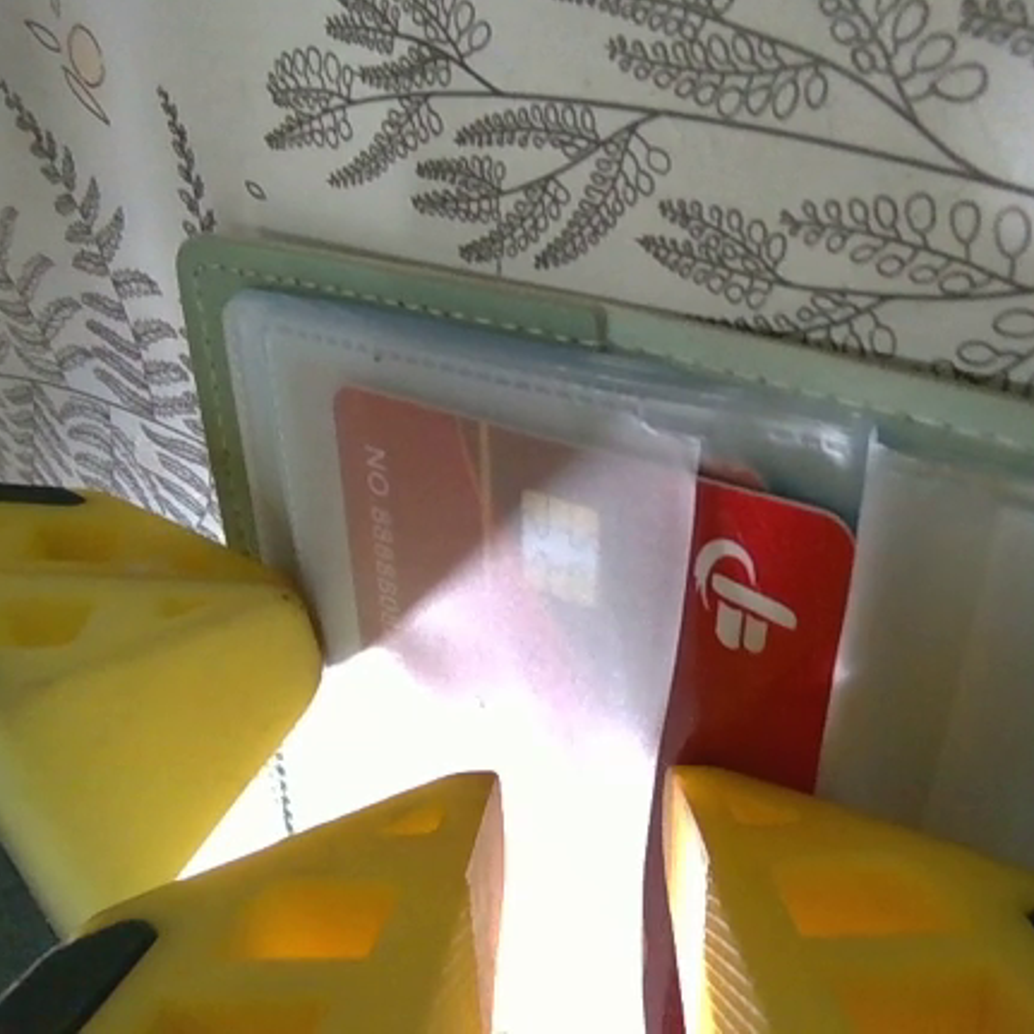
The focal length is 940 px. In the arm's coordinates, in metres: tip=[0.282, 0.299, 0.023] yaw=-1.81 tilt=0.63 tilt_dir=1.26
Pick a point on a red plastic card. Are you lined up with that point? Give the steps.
Red plastic card: at (764, 603)
Going straight down, the gripper lands at: (629, 773)
Offset right in the picture ≈ 0.014 m
Offset up in the picture ≈ 0.025 m
Picture right, in the arm's axes = (cos(yaw), sin(yaw)) = (cos(-1.81), sin(-1.81)) = (-0.237, -0.972)
Picture up, in the arm's axes = (-sin(yaw), cos(yaw)) = (0.972, -0.237)
Move = offset right · picture right + offset up · picture up = 0.014 · (-0.237, -0.972) + 0.025 · (0.972, -0.237) = (0.021, -0.020) m
Target = tip + move = (0.282, 0.299) + (0.021, -0.020) = (0.303, 0.279) m
Distance to move = √(0.021² + (-0.020)²) = 0.029 m
Lined up (within 0.02 m)? 0.029 ≥ 0.02, so no
